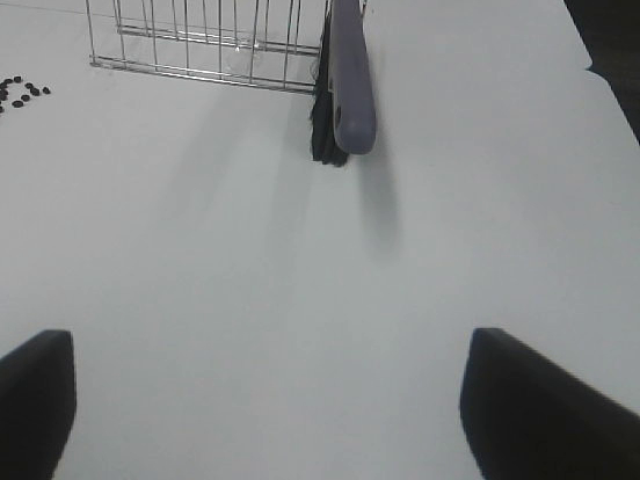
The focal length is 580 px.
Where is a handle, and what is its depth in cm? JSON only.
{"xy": [355, 120], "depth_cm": 38.3}
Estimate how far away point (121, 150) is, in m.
0.557
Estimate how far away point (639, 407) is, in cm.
39.3
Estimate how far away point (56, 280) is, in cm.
44.4
